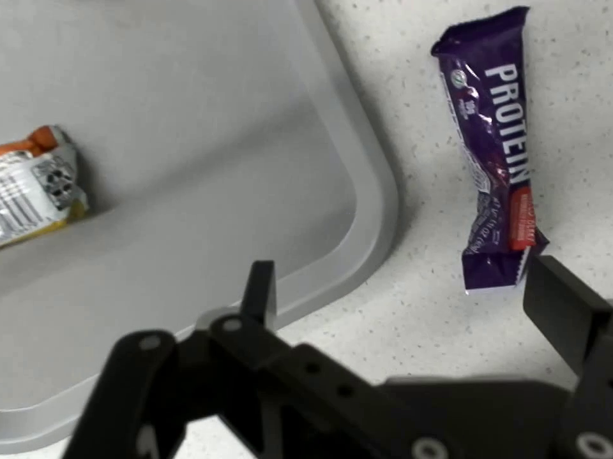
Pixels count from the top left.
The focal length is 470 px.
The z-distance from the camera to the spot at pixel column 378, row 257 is 0.259 m.
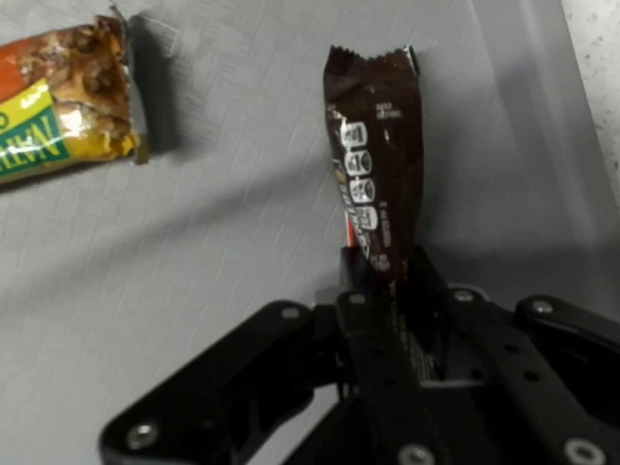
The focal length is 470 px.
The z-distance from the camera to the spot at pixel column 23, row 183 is 0.173 m.
